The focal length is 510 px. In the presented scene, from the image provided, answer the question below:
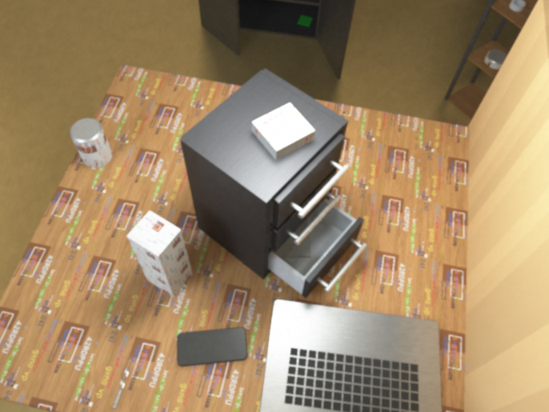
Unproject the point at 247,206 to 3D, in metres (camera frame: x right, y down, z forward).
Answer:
(-0.048, 0.000, 0.912)

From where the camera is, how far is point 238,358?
3.395ft

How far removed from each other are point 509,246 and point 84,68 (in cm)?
207.2

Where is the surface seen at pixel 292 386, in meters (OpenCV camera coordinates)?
(0.036, 0.360, 1.005)

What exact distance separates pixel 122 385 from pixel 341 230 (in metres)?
0.575

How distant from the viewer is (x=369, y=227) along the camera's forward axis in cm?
121.2

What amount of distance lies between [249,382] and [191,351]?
0.134 metres

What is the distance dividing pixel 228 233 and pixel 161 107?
49.3 centimetres

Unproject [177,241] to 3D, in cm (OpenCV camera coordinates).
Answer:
(-18.6, 6.7, 96.8)

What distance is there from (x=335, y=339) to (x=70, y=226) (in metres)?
0.661

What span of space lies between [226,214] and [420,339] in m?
0.486

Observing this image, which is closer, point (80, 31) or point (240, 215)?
point (240, 215)

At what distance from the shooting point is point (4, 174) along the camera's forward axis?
205.4 centimetres

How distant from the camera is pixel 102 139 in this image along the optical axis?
1213 millimetres

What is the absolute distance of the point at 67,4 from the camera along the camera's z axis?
102.15 inches

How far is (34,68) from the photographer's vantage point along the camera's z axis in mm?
2359

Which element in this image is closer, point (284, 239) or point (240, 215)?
point (240, 215)

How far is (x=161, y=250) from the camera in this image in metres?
0.931

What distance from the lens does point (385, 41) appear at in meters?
2.529

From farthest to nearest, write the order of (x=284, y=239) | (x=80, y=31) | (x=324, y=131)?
(x=80, y=31) > (x=284, y=239) > (x=324, y=131)

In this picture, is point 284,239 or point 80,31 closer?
point 284,239

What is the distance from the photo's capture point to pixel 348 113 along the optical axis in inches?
54.94

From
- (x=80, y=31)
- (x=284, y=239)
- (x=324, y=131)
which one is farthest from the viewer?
(x=80, y=31)
